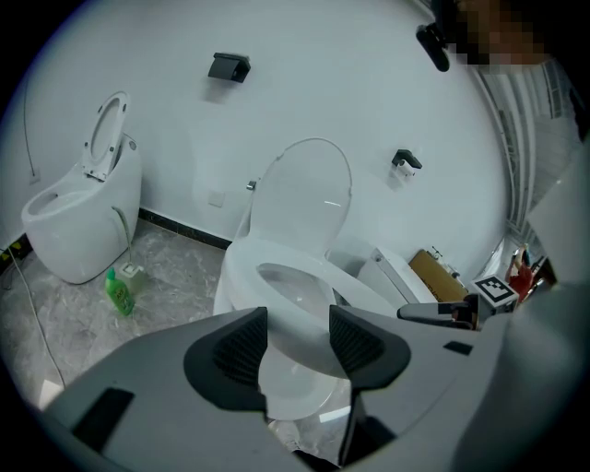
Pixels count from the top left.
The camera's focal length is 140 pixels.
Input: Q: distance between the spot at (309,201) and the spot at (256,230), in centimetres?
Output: Around 21.3 cm.
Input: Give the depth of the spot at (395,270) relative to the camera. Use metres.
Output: Around 0.678 m.
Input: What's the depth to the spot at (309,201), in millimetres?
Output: Around 491 mm.
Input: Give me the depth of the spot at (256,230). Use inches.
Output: Around 18.9 in.
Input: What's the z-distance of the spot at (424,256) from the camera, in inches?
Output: Around 41.7 in.
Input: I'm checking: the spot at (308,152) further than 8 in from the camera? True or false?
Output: True.
